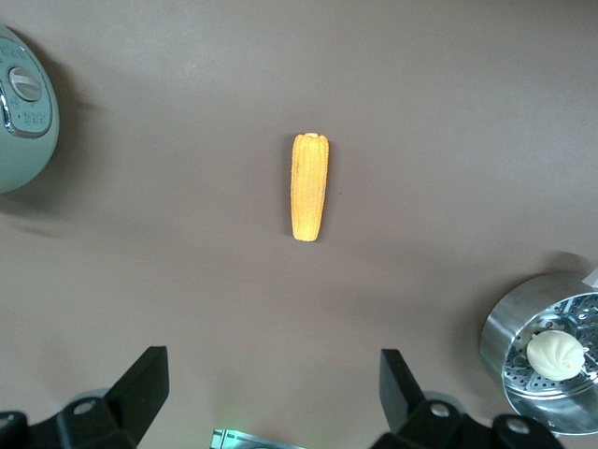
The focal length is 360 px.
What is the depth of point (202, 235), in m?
0.57
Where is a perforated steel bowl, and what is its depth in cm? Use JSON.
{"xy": [555, 301], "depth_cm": 50.5}
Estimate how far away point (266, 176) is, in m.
0.55
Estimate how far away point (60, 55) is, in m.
0.51
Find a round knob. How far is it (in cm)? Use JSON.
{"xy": [25, 84], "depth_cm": 44.1}
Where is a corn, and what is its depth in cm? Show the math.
Position in the image: (310, 147)
Edge pixels: (304, 241), (311, 133)
Apparent size = sqrt((311 - 304)^2 + (241 - 133)^2) = 108 px
Real size: about 15.6 cm
Depth = focal length * real size / apparent size = 360 * 15.6 / 108 = 52.0 cm
